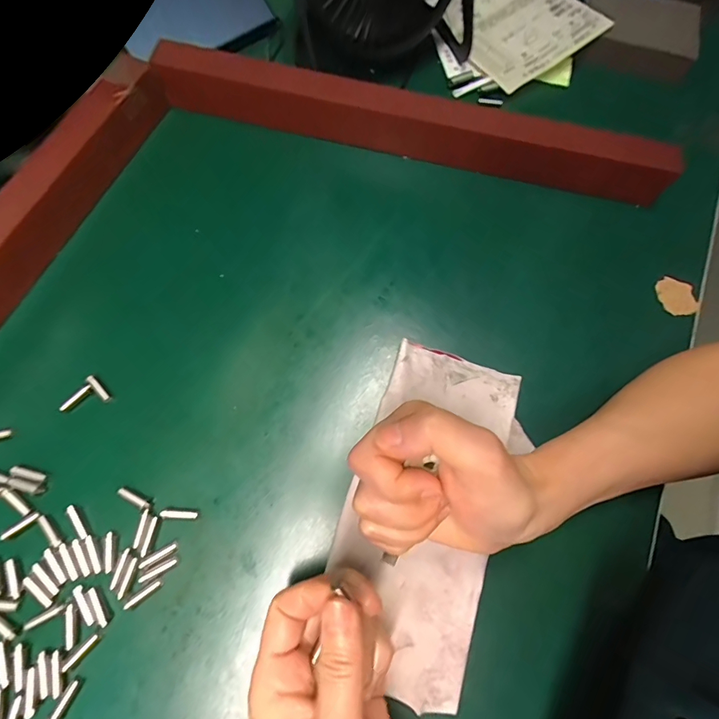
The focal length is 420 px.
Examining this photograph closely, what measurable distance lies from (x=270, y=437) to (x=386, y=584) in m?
0.11

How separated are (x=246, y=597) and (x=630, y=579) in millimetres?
224

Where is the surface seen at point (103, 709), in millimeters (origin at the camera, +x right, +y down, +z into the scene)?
(-135, 184, 220)

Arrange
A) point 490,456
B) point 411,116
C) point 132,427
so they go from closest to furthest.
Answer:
point 490,456 < point 132,427 < point 411,116

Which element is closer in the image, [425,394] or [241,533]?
[241,533]

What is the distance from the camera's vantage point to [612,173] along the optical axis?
1.029 feet

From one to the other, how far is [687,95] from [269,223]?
1.356ft

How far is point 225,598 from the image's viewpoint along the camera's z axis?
23.6 centimetres

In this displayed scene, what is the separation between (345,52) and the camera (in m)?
0.33

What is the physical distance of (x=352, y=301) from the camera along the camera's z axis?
30.2cm

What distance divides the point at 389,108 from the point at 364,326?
6.57 inches

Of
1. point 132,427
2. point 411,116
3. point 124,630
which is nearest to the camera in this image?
point 124,630

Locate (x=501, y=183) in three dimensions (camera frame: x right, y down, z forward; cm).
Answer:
(11.7, -14.4, 34.2)

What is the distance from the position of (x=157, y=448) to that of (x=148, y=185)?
20.0cm

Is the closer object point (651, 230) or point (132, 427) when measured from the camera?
point (132, 427)

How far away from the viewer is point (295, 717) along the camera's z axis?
0.565 feet

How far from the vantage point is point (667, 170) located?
11.80 inches

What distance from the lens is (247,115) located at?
1.092ft

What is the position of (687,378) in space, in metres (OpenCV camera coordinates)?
(0.189, 0.011, 0.241)

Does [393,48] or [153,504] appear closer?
[153,504]

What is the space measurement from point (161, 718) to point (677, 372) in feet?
1.12

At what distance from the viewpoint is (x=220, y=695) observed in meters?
0.22

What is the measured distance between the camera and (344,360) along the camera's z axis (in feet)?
0.93
